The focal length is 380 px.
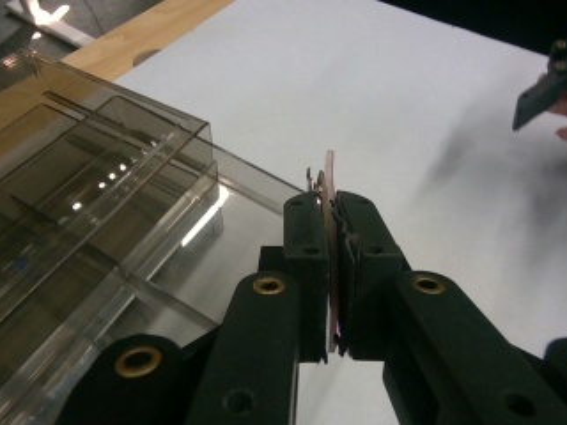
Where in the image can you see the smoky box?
(46, 239)

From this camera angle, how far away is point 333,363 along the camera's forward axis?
23.2 cm

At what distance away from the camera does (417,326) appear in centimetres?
6.3

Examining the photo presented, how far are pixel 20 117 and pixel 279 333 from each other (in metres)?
0.255

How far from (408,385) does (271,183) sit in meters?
0.132

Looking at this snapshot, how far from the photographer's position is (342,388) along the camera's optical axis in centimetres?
22.4

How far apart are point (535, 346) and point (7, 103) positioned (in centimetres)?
36.5

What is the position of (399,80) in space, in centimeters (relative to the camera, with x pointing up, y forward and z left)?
(14.1, 40.6, -12.4)

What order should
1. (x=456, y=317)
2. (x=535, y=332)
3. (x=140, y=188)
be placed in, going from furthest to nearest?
1. (x=535, y=332)
2. (x=140, y=188)
3. (x=456, y=317)

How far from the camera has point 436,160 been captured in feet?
1.115

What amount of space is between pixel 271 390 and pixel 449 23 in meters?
0.594

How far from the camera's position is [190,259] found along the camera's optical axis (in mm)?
254

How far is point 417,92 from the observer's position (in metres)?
0.395

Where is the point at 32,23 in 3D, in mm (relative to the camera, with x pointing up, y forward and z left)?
(729, 1476, 968)

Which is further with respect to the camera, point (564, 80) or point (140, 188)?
point (564, 80)

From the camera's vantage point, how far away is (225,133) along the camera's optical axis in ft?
1.117

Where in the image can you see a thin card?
(328,190)

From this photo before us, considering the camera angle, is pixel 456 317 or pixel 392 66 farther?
pixel 392 66

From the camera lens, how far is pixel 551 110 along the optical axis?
0.282m
